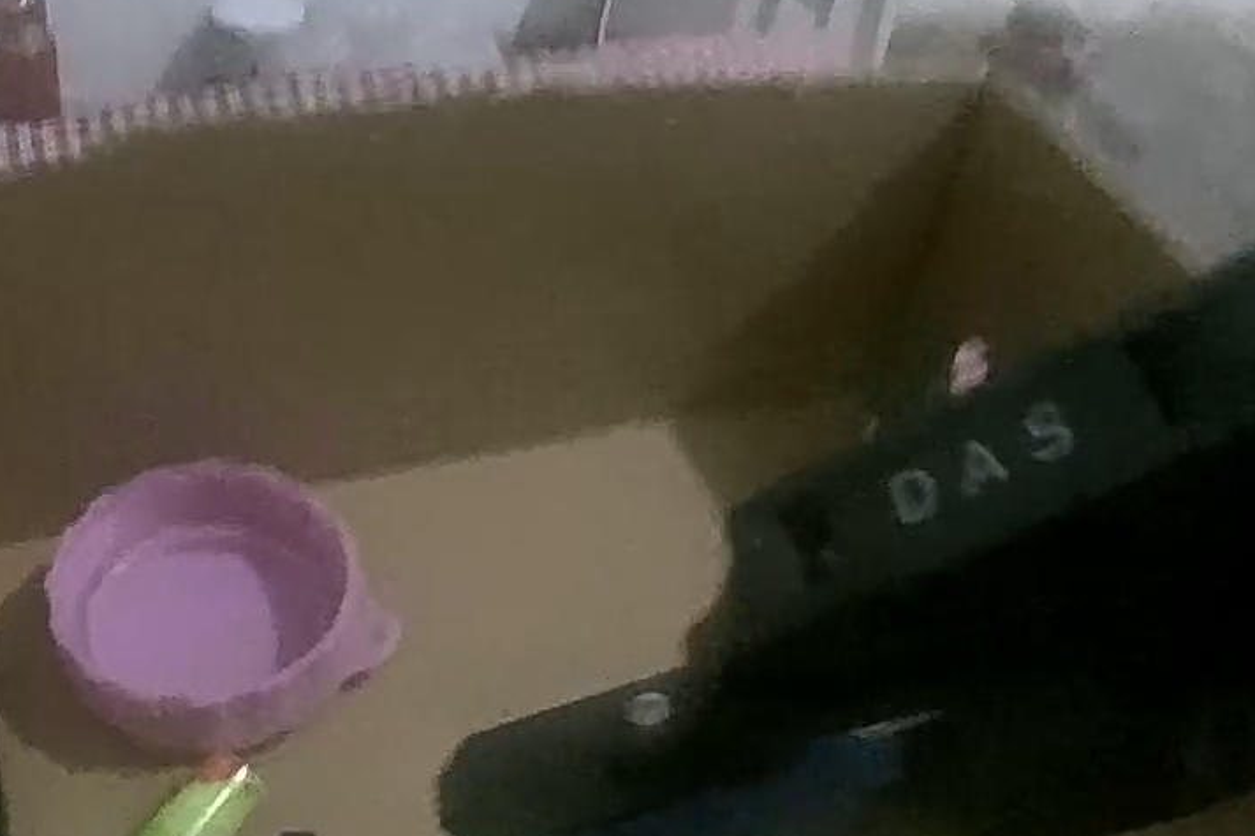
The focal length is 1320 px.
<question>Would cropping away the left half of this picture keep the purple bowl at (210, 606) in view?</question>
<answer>no</answer>
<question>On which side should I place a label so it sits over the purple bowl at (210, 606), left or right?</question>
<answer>left</answer>
